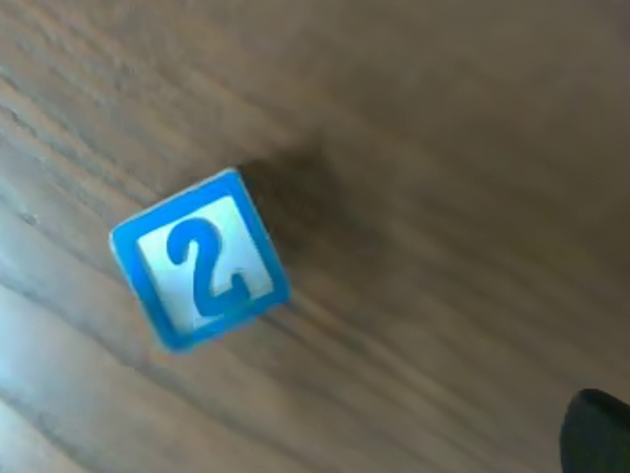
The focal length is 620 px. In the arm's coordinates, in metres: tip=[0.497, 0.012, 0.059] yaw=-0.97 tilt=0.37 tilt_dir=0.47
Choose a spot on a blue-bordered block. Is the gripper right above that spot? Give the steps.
Blue-bordered block: pixel (192, 247)
Going straight down, the gripper lands at: (236, 331)
Offset right in the image ≈ -0.010 m
Offset up in the image ≈ 0.025 m
Image right, in the arm's axes = (cos(yaw), sin(yaw)) = (cos(-0.97), sin(-0.97)) = (0.565, -0.825)
Image up, in the arm's axes = (-sin(yaw), cos(yaw)) = (0.825, 0.565)
Move = offset right * image right + offset up * image up = -0.010 * (0.565, -0.825) + 0.025 * (0.825, 0.565) = (0.015, 0.022) m
Goal = tip + move = (0.497, 0.012) + (0.015, 0.022) = (0.512, 0.034) m
Distance to move = sqrt(0.015^2 + 0.022^2) = 0.027 m
Lined up (within 0.02 m)? 0.027 >= 0.02, so no
